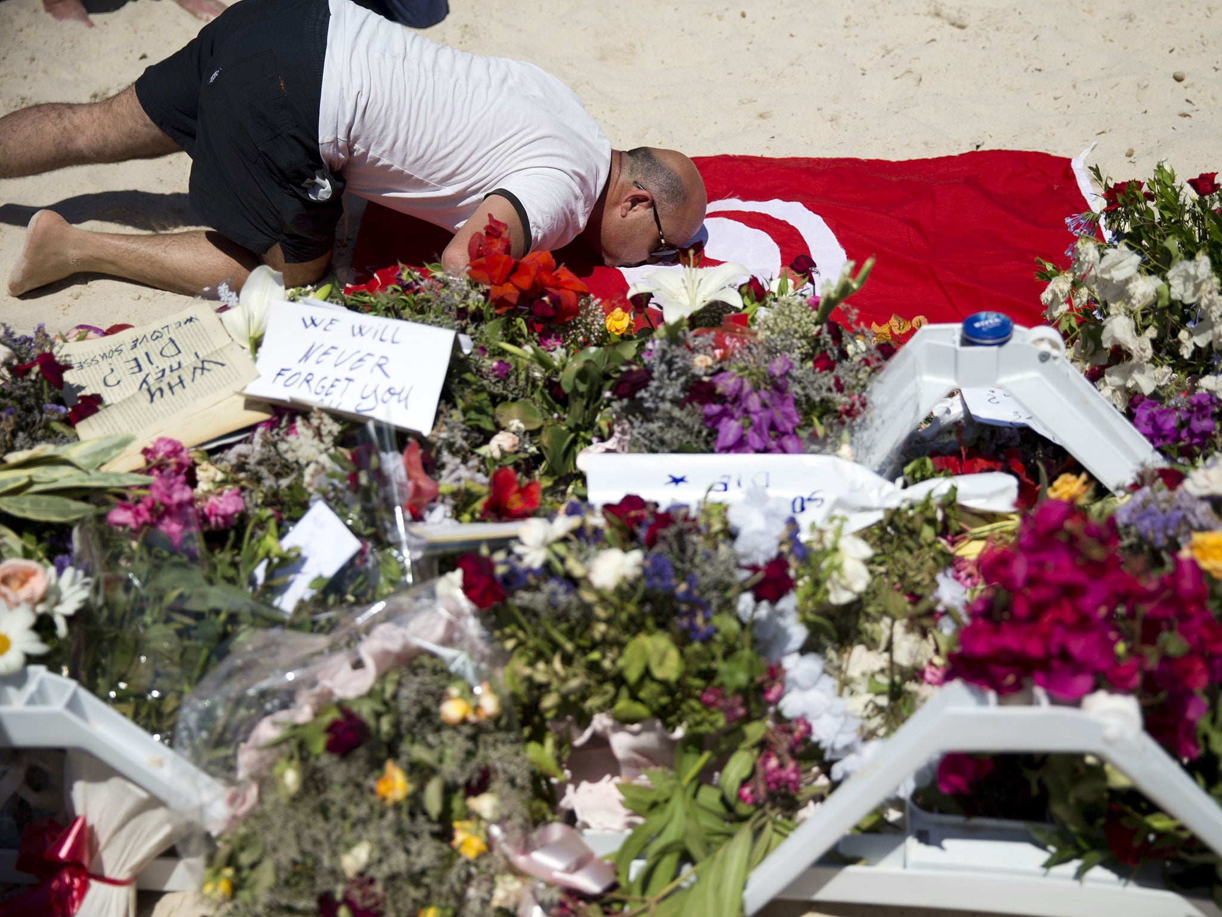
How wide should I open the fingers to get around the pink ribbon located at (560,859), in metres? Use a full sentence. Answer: A gripper closing on the pink ribbon located at (560,859) needs an opening of about 0.05 m.
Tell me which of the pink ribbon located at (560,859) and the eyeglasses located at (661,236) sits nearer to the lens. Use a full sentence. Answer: Between the pink ribbon located at (560,859) and the eyeglasses located at (661,236), the one closer to the camera is the pink ribbon.
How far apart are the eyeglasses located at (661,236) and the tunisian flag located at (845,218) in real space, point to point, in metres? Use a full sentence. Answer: The tunisian flag located at (845,218) lies at a distance from the eyeglasses located at (661,236) of about 0.33 m.
